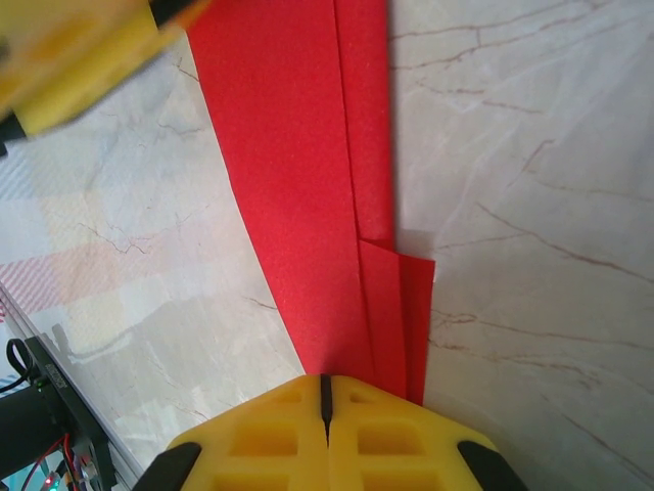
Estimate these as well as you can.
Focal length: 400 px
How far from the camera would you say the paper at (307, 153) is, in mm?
78 mm
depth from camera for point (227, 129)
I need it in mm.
93 mm
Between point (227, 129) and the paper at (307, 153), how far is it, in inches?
1.0 in
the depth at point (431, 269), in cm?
6.8 cm
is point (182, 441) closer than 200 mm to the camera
Yes
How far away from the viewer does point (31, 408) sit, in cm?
32.8 cm
